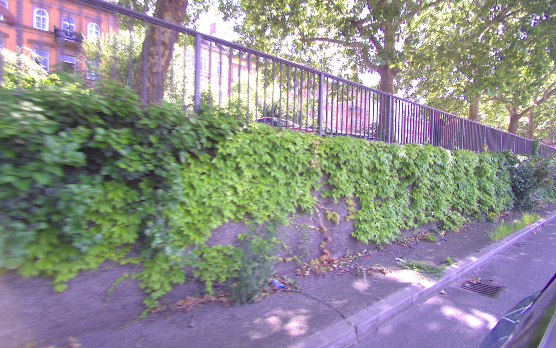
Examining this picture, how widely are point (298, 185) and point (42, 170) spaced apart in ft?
8.64

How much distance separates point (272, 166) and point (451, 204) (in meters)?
5.53

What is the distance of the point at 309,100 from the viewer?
14.1 ft

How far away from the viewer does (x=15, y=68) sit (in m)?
2.28

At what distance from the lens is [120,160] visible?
7.44 ft

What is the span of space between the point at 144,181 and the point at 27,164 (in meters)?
0.88

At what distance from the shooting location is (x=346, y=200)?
465 cm

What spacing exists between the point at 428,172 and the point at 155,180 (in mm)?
5858

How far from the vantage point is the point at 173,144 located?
2.44 m

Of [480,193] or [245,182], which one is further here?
[480,193]

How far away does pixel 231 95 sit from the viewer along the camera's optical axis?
11.3ft

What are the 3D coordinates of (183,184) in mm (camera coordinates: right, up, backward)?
(-898, -101, -2808)

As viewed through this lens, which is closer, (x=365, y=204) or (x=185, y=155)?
(x=185, y=155)

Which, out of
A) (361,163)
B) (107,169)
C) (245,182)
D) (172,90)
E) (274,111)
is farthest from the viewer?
(361,163)

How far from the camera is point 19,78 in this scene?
2247 mm

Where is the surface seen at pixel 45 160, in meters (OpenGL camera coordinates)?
(-1.43, 0.08, -1.80)

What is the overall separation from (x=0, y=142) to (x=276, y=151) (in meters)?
2.49

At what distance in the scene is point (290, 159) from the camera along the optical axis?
3695mm

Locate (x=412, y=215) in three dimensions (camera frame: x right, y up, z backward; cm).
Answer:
(269, -80, -601)

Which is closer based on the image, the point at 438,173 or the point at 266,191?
the point at 266,191

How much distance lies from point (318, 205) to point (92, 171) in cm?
282

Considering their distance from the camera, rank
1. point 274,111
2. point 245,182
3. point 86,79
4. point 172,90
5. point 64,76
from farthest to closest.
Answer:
point 274,111 → point 245,182 → point 172,90 → point 86,79 → point 64,76

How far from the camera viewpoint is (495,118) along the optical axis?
3273cm
